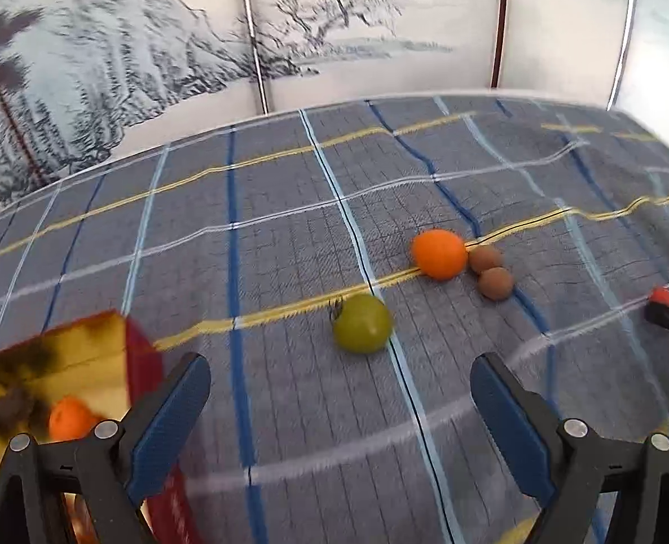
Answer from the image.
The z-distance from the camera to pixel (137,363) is 18.3 centimetres.
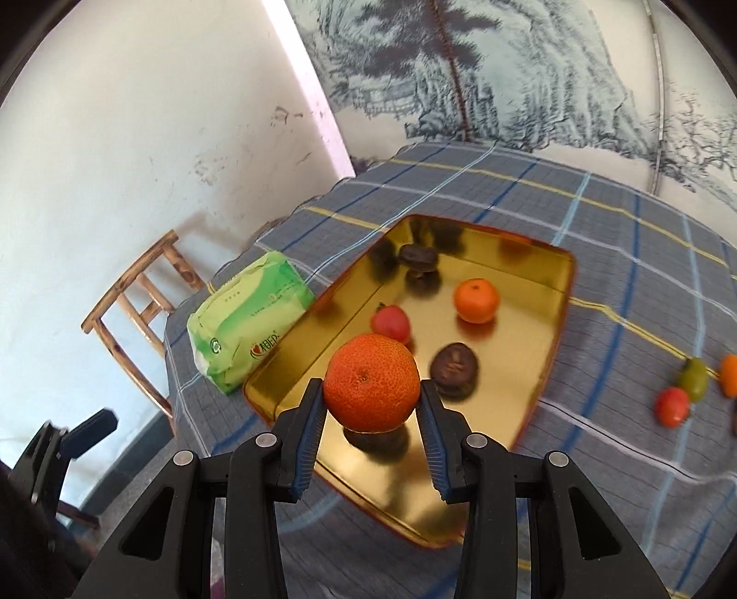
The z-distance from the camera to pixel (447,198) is 38.3 centimetres.
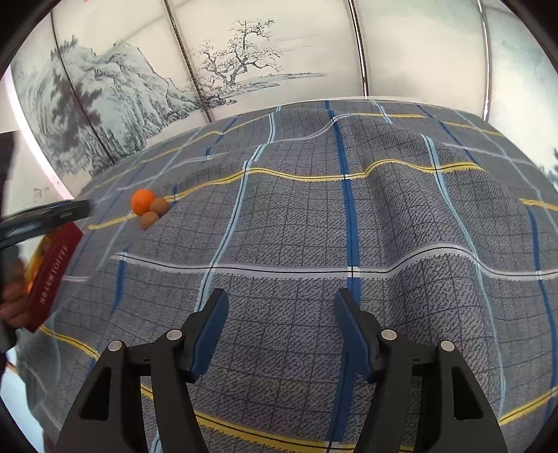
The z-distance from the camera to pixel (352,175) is 20.0 centimetres.
